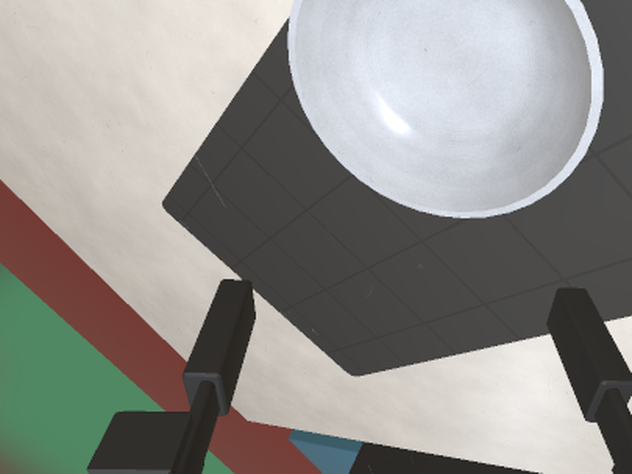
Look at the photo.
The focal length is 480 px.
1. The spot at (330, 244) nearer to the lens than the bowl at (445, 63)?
Nope.
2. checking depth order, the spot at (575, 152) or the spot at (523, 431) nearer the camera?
Looks like the spot at (575, 152).
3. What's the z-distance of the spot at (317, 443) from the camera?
2349 mm, roughly.
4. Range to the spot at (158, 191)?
Approximately 357 mm.
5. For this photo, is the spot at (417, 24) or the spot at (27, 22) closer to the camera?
That's the spot at (417, 24).
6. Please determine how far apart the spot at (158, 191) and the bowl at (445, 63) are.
Estimated: 248 mm.
